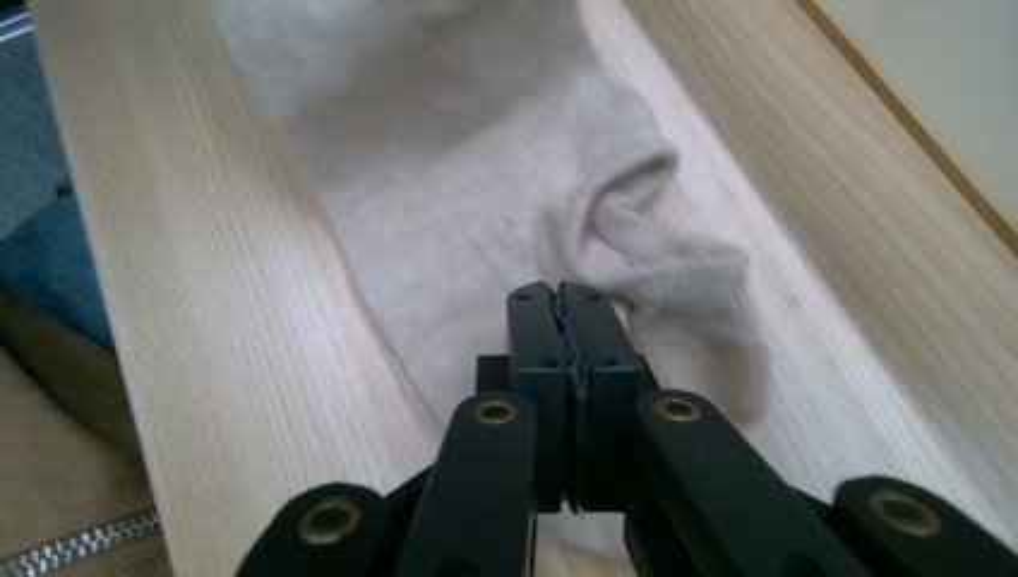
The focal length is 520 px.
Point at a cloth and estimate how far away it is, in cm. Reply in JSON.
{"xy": [486, 157], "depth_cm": 14.3}
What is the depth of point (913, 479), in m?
0.116
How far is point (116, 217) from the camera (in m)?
0.146
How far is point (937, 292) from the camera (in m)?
0.127
